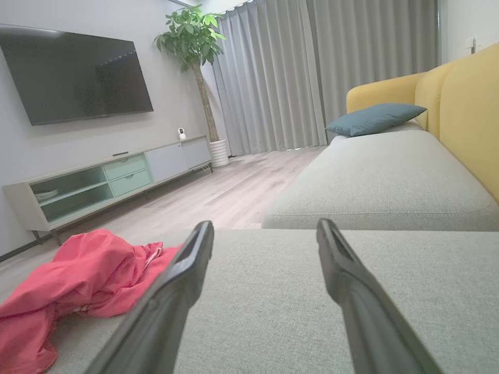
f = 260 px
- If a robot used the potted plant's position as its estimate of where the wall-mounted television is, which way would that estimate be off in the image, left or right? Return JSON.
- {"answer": "right"}
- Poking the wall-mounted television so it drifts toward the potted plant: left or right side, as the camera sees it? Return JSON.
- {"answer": "left"}
